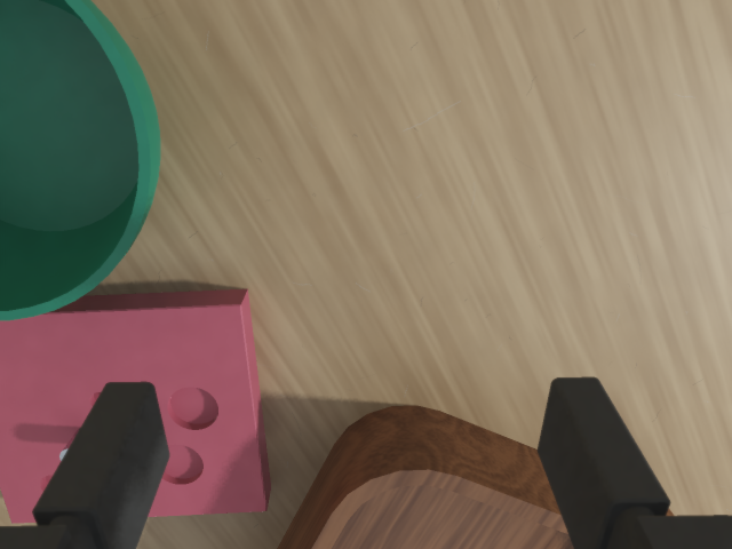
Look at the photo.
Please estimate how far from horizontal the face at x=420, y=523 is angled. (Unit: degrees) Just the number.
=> 0
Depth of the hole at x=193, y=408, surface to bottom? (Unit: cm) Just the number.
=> 0.4
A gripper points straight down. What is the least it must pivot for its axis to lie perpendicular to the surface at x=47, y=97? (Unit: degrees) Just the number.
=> 0
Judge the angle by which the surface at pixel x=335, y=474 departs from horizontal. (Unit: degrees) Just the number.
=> 90
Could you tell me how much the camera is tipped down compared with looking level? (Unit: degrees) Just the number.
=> 69
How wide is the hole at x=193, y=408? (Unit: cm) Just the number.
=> 2.0
